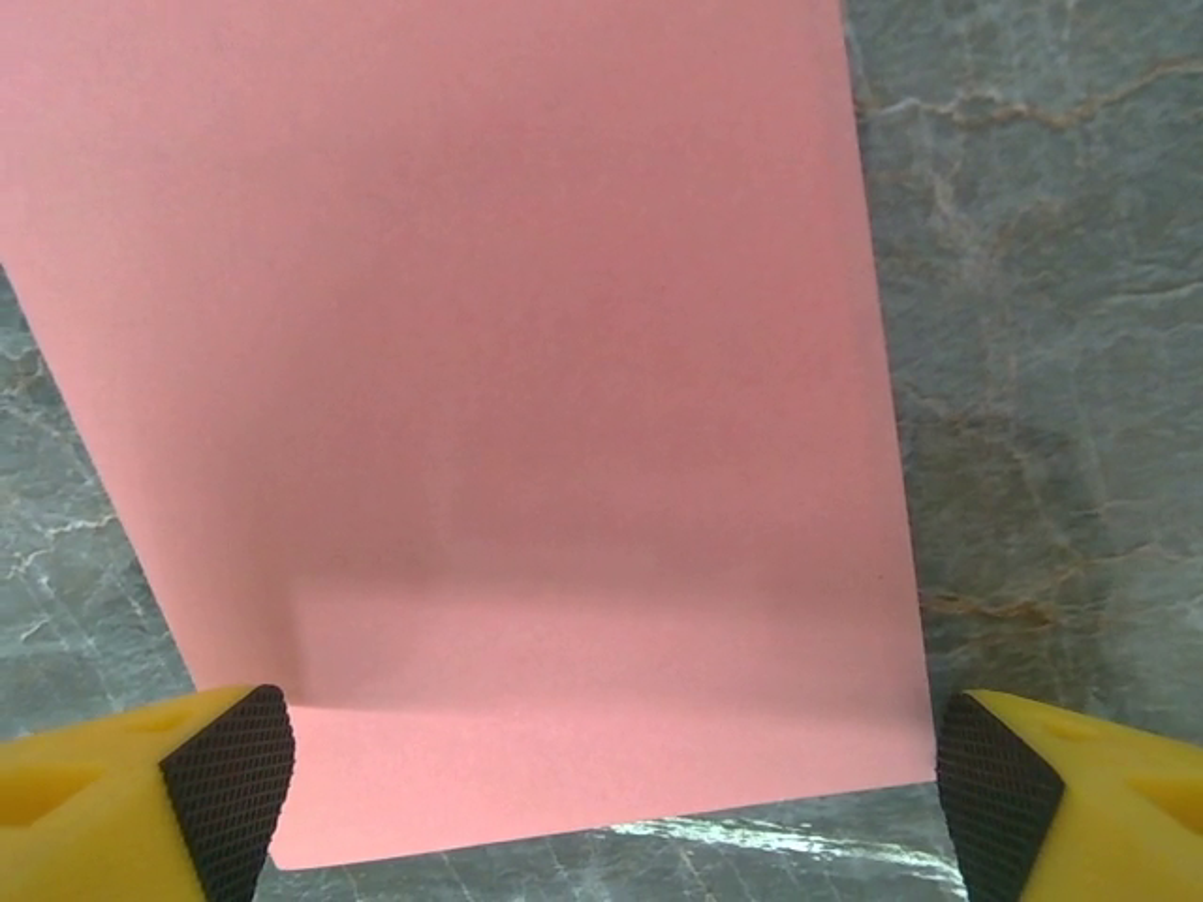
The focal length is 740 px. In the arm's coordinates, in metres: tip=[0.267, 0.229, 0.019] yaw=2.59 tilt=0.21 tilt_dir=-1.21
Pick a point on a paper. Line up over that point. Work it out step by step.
Paper: pixel (457, 324)
Spot straight below the gripper: (617, 698)
Offset right in the image ~ -0.018 m
Offset up in the image ~ 0.049 m
Image right, in the arm's axes = (cos(yaw), sin(yaw)) = (cos(2.59), sin(2.59)) = (-0.852, 0.524)
Image up, in the arm's axes = (-sin(yaw), cos(yaw)) = (-0.524, -0.852)
Move = offset right * image right + offset up * image up = -0.018 * (-0.852, 0.524) + 0.049 * (-0.524, -0.852) = (-0.010, -0.051) m
New position = tip + move = (0.267, 0.229) + (-0.010, -0.051) = (0.257, 0.178) m
Distance to move = sqrt((-0.010)**2 + (-0.051)**2) = 0.052 m
Lined up to begin with (within 0.02 m)? 0.052 >= 0.02, so no
